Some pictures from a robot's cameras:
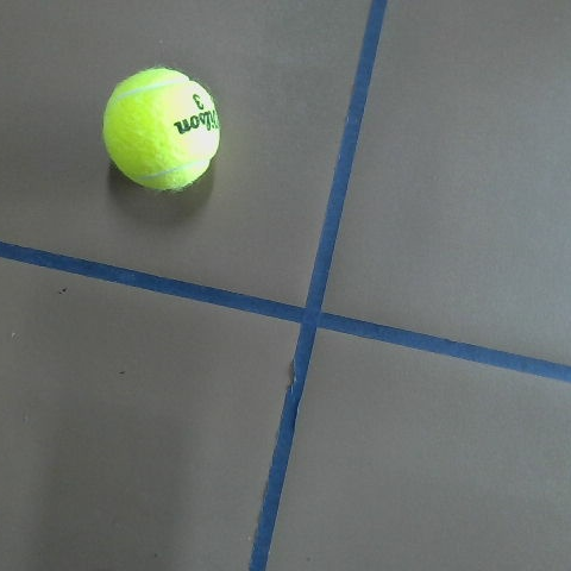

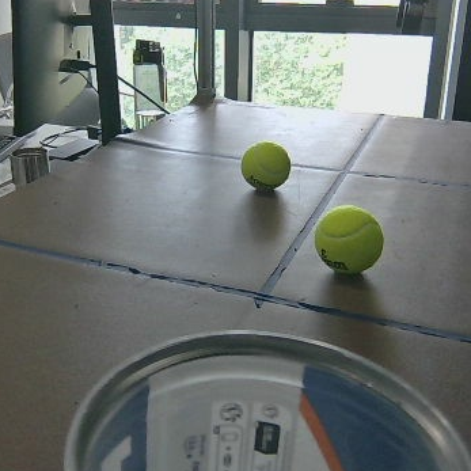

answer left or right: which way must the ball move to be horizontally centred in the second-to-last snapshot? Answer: Right.
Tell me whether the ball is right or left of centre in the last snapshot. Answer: Right.
